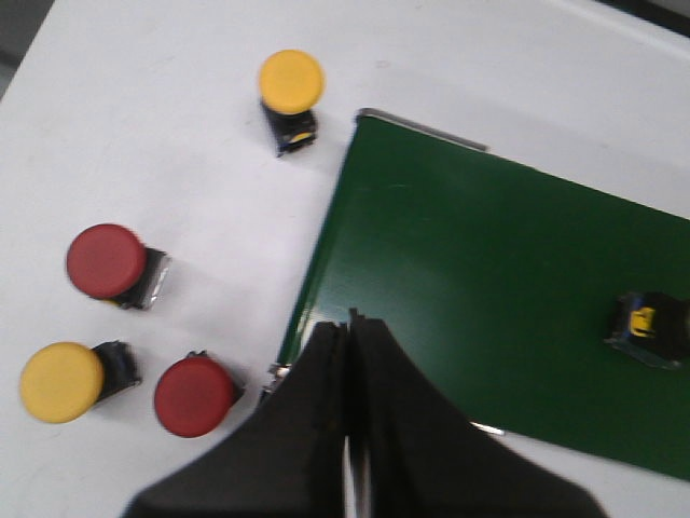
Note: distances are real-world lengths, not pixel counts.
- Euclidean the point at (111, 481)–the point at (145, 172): 19.5 cm
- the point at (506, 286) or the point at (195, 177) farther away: the point at (195, 177)
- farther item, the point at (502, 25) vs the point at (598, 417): the point at (502, 25)
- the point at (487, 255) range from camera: 30.3 cm
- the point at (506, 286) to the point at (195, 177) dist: 21.4 cm
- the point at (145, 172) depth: 35.9 cm
